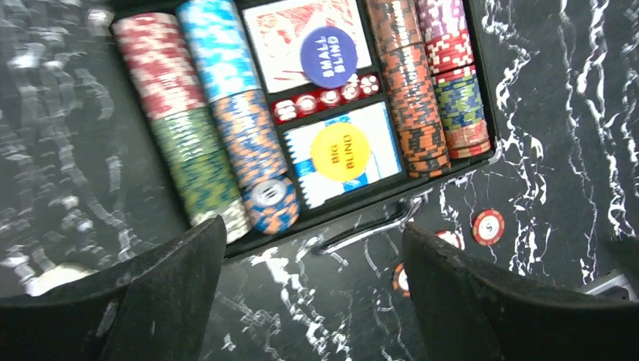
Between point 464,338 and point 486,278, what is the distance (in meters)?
0.017

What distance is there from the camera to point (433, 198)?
1.153 feet

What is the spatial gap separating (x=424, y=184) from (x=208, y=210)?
0.188 m

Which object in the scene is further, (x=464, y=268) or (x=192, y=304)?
(x=192, y=304)

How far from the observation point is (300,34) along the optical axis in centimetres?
27.2

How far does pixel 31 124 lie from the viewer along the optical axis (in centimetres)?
25.5

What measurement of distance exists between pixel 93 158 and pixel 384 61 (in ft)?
0.820

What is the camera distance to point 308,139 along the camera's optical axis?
28.2cm

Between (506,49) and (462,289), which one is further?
(506,49)

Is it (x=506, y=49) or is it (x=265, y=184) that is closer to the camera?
(x=265, y=184)

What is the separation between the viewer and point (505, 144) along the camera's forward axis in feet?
1.199

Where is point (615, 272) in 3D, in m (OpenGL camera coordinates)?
(0.381, -0.119, -0.433)

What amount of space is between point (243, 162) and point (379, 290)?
0.198m

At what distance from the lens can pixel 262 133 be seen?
25.6 cm

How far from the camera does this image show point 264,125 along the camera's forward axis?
0.843 feet

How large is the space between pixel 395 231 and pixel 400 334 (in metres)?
0.116

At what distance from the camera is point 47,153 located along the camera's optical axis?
0.261 metres

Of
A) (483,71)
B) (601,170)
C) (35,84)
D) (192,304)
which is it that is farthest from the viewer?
(601,170)

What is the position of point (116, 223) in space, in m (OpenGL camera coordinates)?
(-0.169, -0.036, -0.279)

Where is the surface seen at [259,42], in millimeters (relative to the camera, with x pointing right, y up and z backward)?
(-47, 108, -266)

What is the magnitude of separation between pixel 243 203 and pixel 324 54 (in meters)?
0.134

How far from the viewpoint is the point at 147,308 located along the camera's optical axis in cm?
8.2

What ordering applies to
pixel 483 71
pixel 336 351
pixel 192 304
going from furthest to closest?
pixel 336 351
pixel 483 71
pixel 192 304
